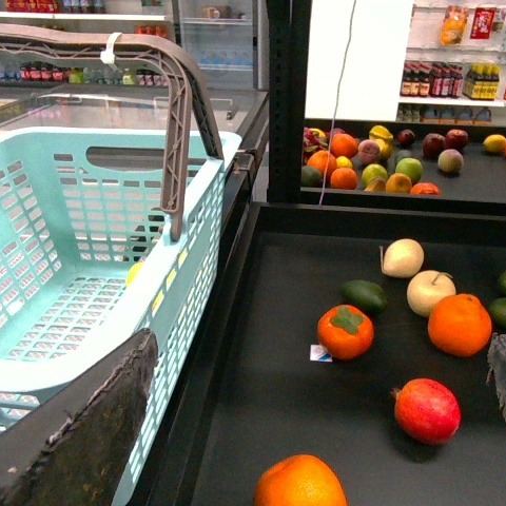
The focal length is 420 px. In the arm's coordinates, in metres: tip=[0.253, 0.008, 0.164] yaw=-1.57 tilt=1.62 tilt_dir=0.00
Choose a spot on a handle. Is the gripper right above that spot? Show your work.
Handle: at (26, 42)
Where the gripper would land: below the image
Gap right in the image ≈ -0.184 m
Gap up in the image ≈ 0.238 m
Image right, in the arm's axes = (cos(yaw), sin(yaw)) = (cos(-1.57), sin(-1.57)) = (0.001, -1.000)
Image up, in the arm's axes = (-sin(yaw), cos(yaw)) = (1.000, 0.001)
Move = gap right × image right + gap up × image up = -0.184 × (0.001, -1.000) + 0.238 × (1.000, 0.001) = (0.238, 0.184) m
Goal = tip + move = (0.253, 0.008) + (0.238, 0.184) = (0.491, 0.192) m
Distance to move = √(0.238² + 0.184²) = 0.301 m
Lined up (within 0.02 m)? 0.301 ≥ 0.02, so no
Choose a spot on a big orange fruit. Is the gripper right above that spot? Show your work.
Big orange fruit: at (300, 480)
Where the gripper would land: below the image
Gap right in the image ≈ 0.019 m
Gap up in the image ≈ 0.194 m
Image right, in the arm's axes = (cos(yaw), sin(yaw)) = (cos(-1.57), sin(-1.57)) = (0.001, -1.000)
Image up, in the arm's axes = (-sin(yaw), cos(yaw)) = (1.000, 0.001)
Move = gap right × image right + gap up × image up = 0.019 × (0.001, -1.000) + 0.194 × (1.000, 0.001) = (0.194, -0.019) m
Goal = tip + move = (0.253, 0.008) + (0.194, -0.019) = (0.447, -0.011) m
Distance to move = √(0.194² + (-0.019)²) = 0.195 m
Lined up (within 0.02 m)? 0.195 ≥ 0.02, so no
